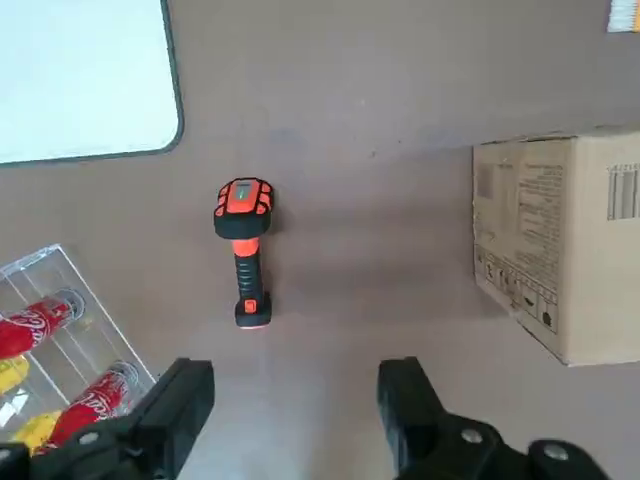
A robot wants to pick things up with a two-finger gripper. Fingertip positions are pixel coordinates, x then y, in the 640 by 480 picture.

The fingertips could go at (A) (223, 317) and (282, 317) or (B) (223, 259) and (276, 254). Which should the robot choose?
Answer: B

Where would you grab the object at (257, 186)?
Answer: [[230, 256], [269, 251]]

